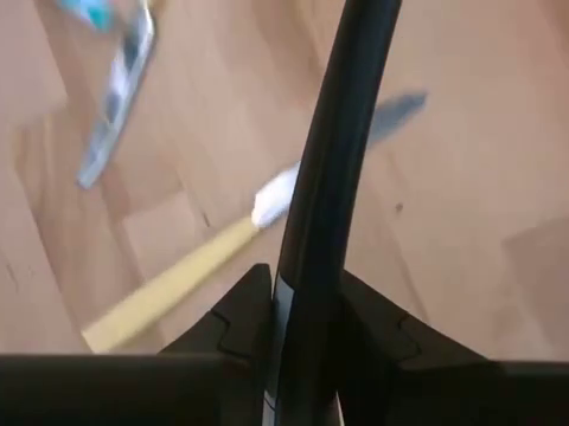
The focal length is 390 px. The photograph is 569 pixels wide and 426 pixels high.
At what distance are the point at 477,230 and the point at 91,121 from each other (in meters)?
0.216

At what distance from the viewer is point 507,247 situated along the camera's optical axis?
0.621ft

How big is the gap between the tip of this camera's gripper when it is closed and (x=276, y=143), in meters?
0.110

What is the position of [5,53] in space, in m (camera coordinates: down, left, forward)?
(-0.098, 0.171, 0.225)

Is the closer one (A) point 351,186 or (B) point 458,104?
(A) point 351,186

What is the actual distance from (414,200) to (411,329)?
135 mm

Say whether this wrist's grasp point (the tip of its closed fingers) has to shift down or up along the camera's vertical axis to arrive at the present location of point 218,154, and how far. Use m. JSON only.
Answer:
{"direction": "up", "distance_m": 0.051}

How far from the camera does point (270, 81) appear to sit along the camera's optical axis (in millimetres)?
206

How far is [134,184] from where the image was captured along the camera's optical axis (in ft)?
0.696

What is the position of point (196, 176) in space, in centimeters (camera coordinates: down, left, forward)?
(-2.0, 4.9, 20.8)

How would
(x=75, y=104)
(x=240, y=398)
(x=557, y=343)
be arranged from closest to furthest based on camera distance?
(x=240, y=398), (x=557, y=343), (x=75, y=104)

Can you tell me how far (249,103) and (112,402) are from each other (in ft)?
0.621

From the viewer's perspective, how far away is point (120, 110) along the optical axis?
21.4 centimetres

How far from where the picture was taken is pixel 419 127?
197 millimetres

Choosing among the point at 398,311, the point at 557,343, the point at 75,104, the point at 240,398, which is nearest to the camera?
the point at 240,398

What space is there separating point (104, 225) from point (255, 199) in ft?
0.290

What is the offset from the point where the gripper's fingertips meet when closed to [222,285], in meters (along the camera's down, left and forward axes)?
(0.020, 0.039, 0.094)

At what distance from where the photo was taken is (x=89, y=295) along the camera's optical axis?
212 millimetres

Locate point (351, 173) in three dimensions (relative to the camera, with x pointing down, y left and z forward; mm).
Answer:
(-8, -14, 79)

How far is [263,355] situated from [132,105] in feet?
0.601

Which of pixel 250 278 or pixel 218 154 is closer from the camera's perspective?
pixel 250 278

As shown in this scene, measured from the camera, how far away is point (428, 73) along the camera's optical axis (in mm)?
197

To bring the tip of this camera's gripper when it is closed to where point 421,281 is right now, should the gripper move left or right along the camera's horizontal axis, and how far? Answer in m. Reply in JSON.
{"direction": "right", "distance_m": 0.062}

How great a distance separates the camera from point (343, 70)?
78mm

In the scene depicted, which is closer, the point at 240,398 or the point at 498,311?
the point at 240,398

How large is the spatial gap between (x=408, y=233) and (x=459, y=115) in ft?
0.211

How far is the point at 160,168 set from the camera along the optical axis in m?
0.211
